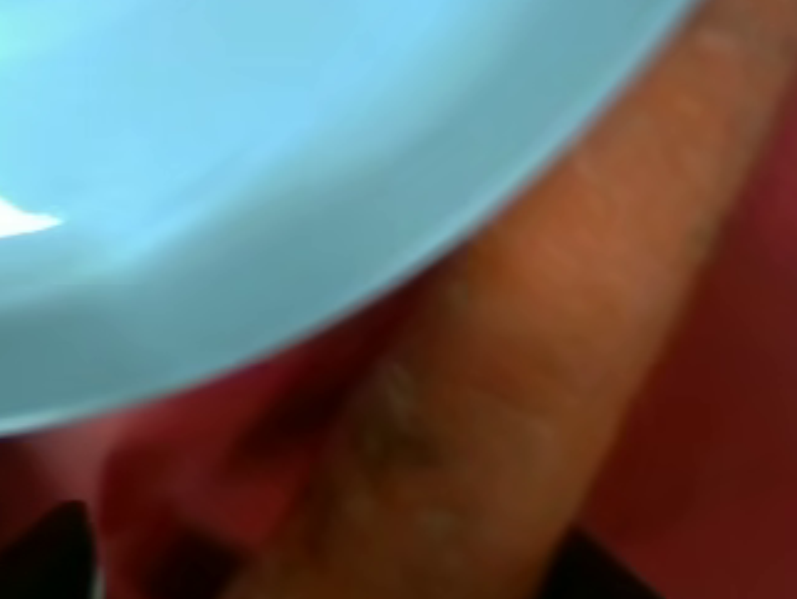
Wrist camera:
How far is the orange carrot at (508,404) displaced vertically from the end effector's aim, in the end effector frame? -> In the gripper frame, the vertical correction needed to align with the orange carrot at (508,404) is 2.8 centimetres up.
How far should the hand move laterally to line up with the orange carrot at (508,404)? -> Lining my fingers up with the orange carrot at (508,404) takes a sideways move of 1.9 centimetres right.
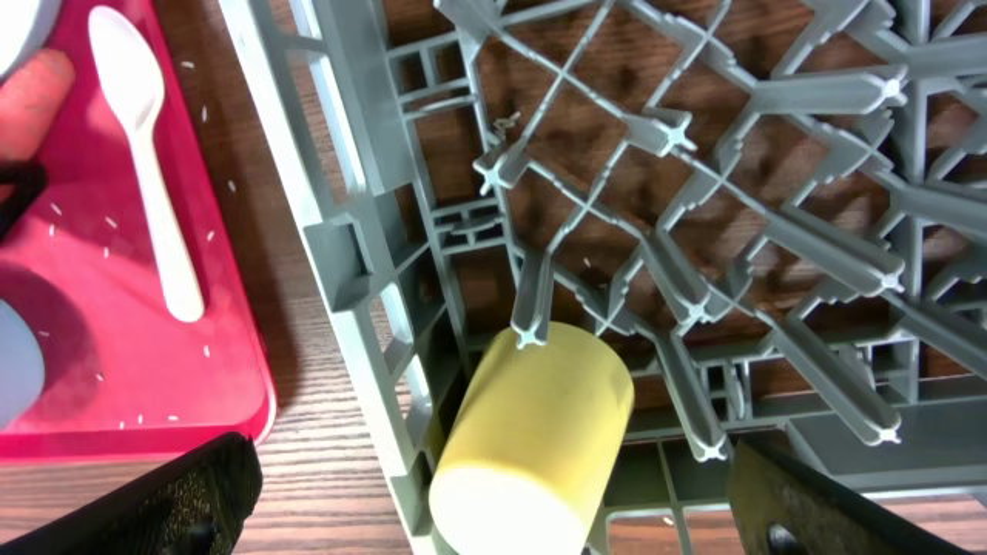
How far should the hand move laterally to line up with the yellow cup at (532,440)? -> Lining my fingers up with the yellow cup at (532,440) takes a sideways move of 1.5 centimetres right.
